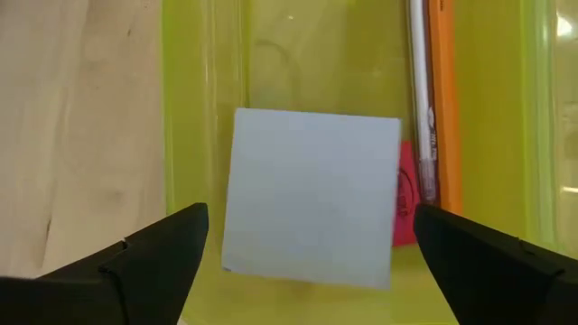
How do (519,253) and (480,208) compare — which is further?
(480,208)

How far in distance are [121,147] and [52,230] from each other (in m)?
0.057

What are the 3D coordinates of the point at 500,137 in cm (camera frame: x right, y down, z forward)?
(10.6, -1.3, 14.4)

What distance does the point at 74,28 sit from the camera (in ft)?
0.504

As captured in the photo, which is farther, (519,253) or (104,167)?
(104,167)

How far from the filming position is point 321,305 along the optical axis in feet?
0.486

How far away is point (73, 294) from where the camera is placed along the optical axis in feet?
0.157

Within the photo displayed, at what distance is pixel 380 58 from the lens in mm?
148

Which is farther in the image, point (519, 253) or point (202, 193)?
point (202, 193)

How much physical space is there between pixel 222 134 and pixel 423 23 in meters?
0.113

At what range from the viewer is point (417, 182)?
0.141 m

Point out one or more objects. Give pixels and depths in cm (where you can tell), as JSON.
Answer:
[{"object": "yellow-green tray", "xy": [203, 107], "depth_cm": 15.0}, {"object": "pale lavender-blue notepad", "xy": [311, 196]}]

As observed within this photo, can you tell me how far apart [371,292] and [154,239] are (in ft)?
0.377

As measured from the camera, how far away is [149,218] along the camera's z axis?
15.1cm

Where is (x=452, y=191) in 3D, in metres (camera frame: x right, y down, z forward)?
(0.078, 0.013, 0.137)

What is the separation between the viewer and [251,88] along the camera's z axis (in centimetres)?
15.0

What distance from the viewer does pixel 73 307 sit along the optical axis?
0.157 ft
